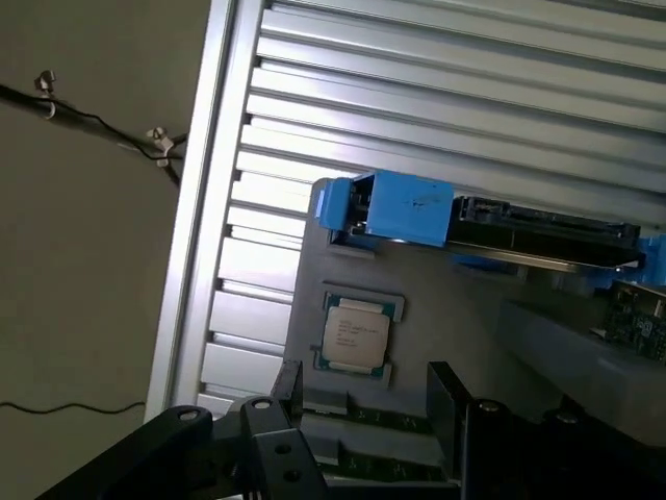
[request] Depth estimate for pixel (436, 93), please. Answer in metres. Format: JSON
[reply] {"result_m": 0.277}
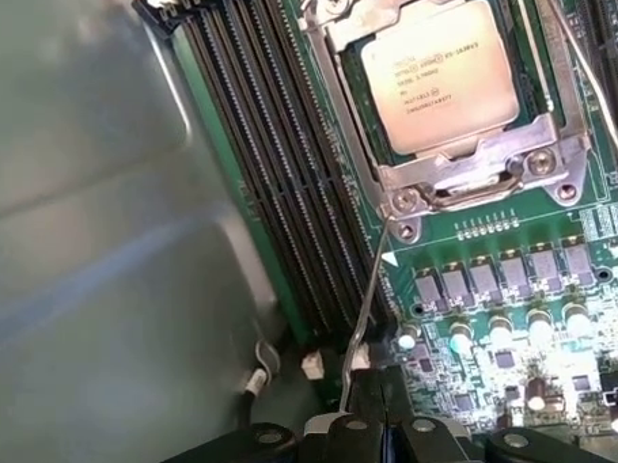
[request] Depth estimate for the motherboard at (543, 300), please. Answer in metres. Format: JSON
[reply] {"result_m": 0.187}
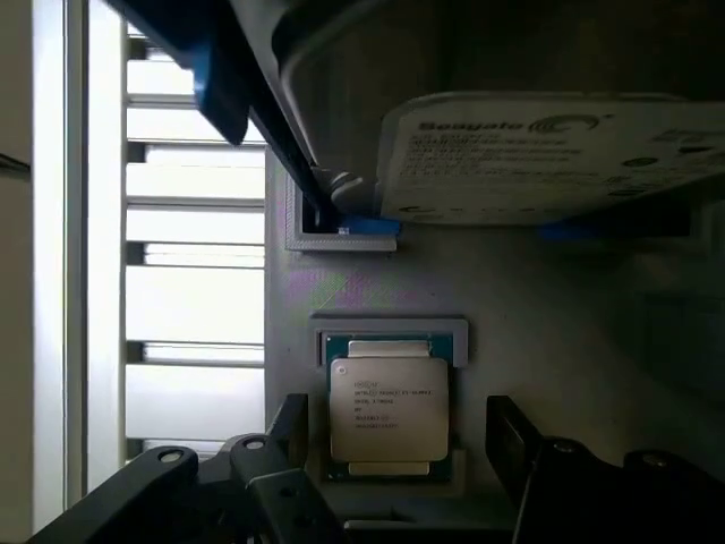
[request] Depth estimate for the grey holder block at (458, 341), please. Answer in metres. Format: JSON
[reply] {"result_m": 0.155}
